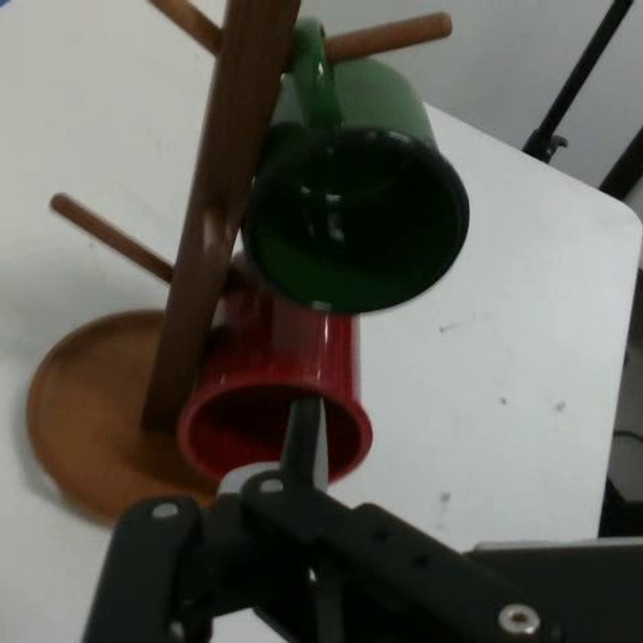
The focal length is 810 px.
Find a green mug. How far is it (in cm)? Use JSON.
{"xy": [358, 210], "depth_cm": 38.8}
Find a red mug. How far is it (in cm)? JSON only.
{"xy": [277, 351], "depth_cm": 38.8}
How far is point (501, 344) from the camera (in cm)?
62.9
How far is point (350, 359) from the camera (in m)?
0.419
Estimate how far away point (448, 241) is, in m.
0.335
